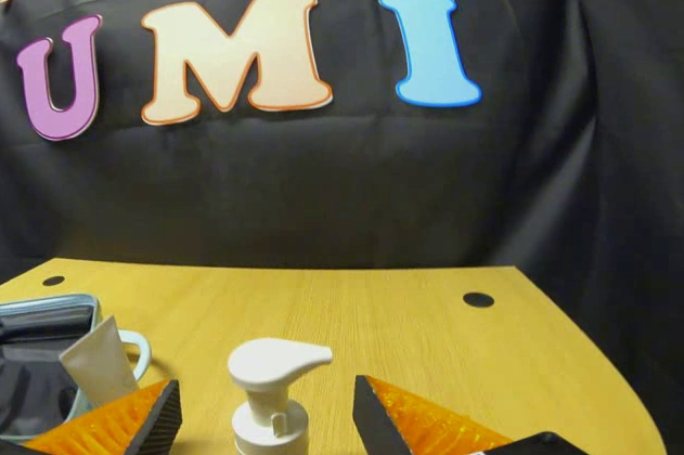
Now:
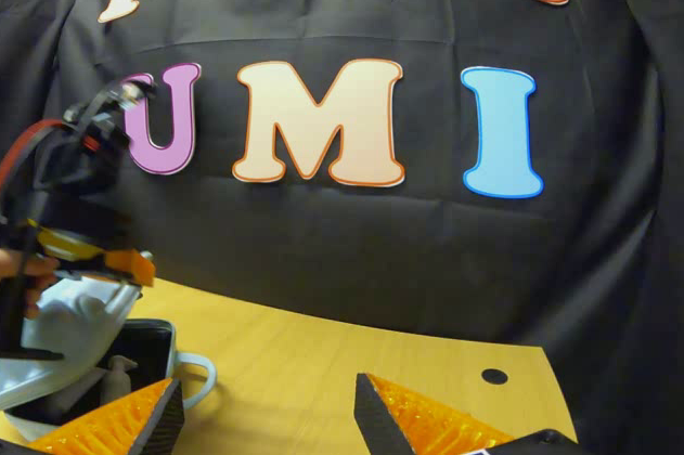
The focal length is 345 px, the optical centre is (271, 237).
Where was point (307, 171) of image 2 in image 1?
[224, 103]
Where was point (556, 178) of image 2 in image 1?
[493, 86]
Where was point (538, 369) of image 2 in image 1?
[522, 288]
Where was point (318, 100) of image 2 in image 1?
[229, 32]
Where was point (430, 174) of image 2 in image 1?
[360, 91]
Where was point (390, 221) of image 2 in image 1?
[324, 144]
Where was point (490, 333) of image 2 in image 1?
[457, 255]
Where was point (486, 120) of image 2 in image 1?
[410, 36]
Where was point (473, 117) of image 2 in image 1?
[396, 33]
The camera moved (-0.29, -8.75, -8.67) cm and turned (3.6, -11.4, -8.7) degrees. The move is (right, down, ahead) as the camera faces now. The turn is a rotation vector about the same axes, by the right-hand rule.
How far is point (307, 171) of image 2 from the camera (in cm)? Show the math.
Same point in image 1: (224, 103)
Lens distortion: too large to triangulate
Estimated depth ≈ 70.1 cm
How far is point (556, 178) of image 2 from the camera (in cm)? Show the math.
Same point in image 1: (493, 86)
Lens distortion: too large to triangulate
Estimated depth ≈ 51.7 cm
